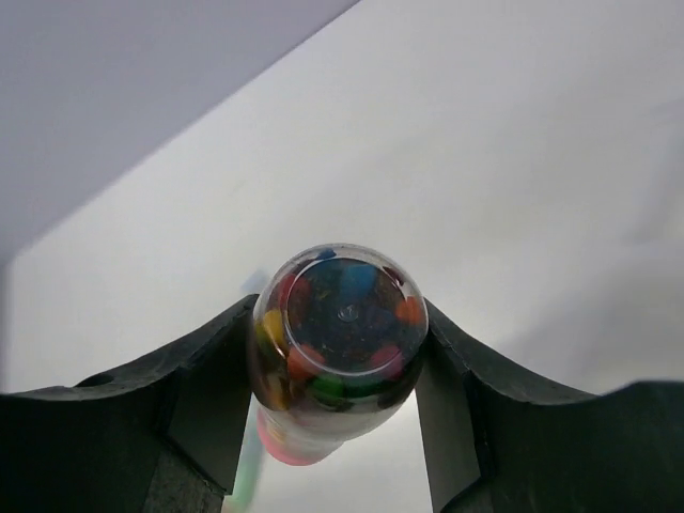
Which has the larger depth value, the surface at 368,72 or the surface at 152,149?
the surface at 152,149

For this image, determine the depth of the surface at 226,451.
108 mm

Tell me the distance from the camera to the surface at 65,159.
647 mm

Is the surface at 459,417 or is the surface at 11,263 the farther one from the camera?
the surface at 11,263

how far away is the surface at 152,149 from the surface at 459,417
700 mm

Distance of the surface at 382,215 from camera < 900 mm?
yes

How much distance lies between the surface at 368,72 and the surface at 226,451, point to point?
459 mm

